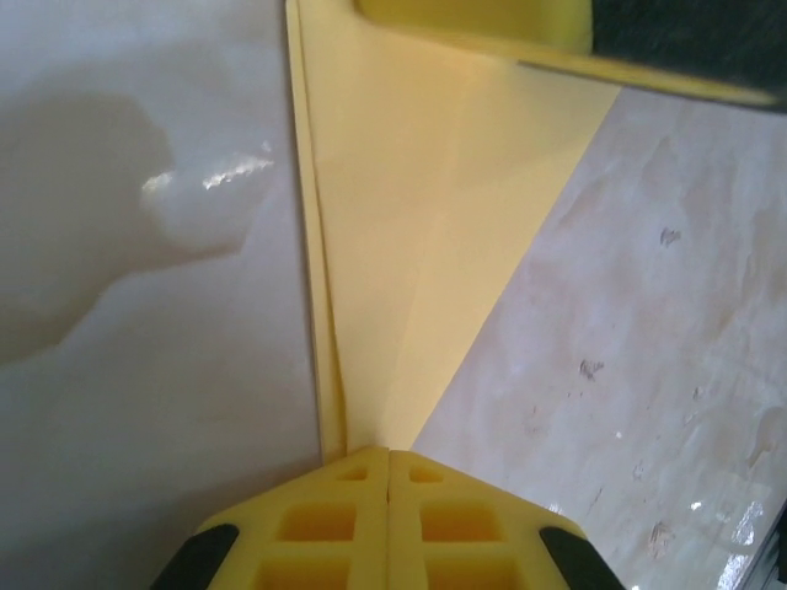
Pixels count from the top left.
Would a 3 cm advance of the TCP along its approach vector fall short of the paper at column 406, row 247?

nope

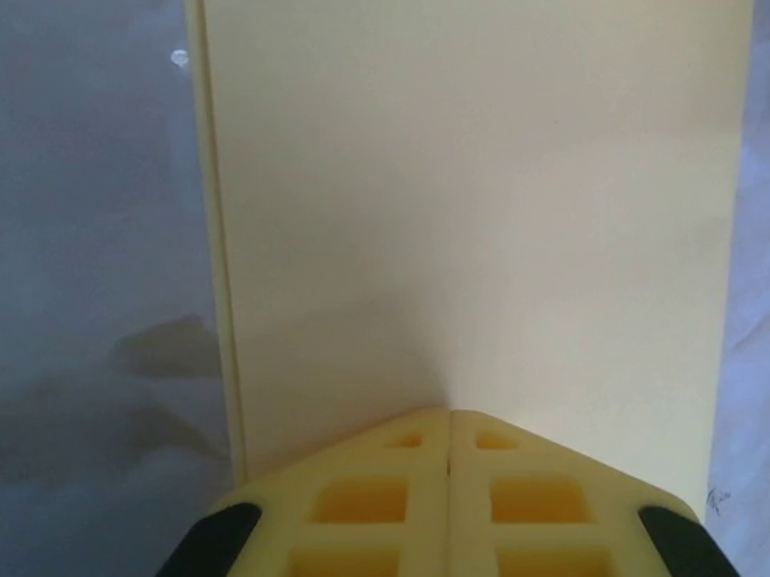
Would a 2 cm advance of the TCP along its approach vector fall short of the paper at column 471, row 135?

nope

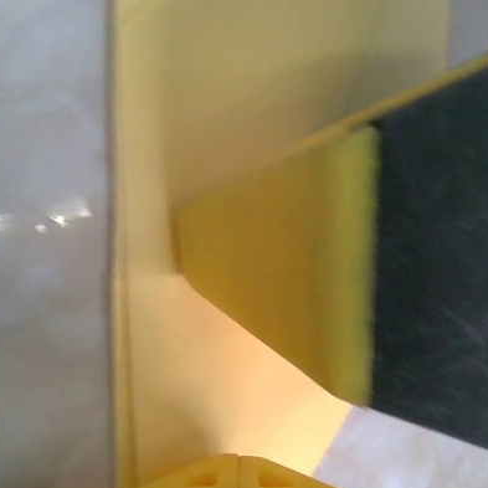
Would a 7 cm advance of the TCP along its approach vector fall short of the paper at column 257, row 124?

nope

